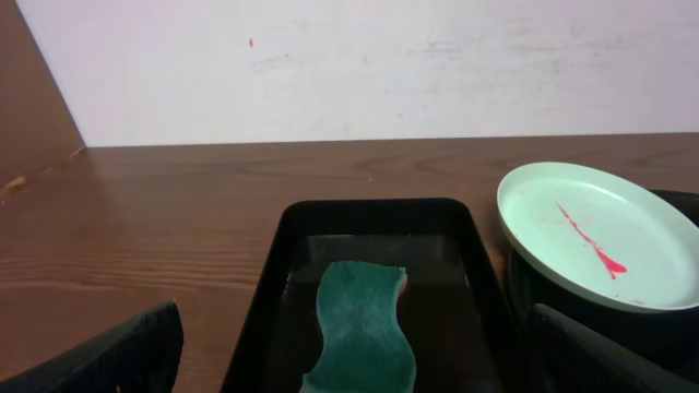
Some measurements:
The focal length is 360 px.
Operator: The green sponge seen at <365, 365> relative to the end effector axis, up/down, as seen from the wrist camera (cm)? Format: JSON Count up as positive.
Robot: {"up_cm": -12.6}
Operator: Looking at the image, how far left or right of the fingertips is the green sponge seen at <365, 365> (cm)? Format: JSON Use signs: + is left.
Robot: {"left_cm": -0.9}
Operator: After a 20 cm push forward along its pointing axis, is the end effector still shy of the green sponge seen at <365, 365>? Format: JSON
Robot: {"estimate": false}
